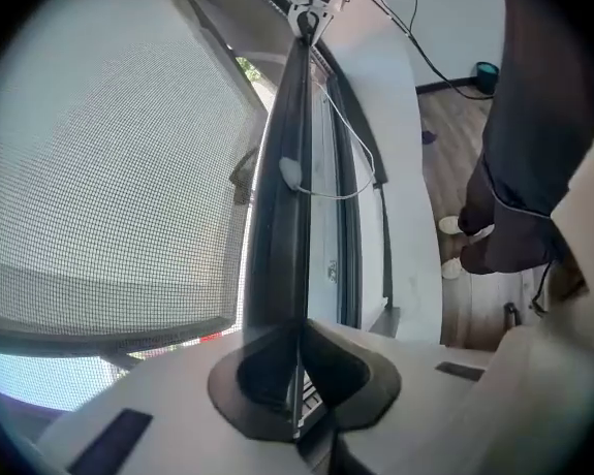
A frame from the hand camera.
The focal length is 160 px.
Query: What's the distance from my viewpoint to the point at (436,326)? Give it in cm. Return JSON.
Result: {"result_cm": 64.4}
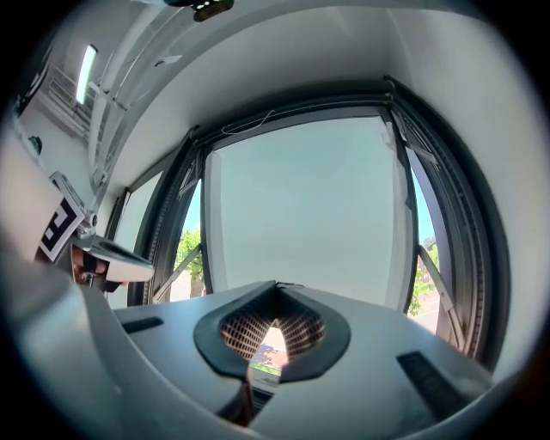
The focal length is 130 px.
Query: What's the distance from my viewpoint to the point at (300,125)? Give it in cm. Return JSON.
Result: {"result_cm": 43.4}
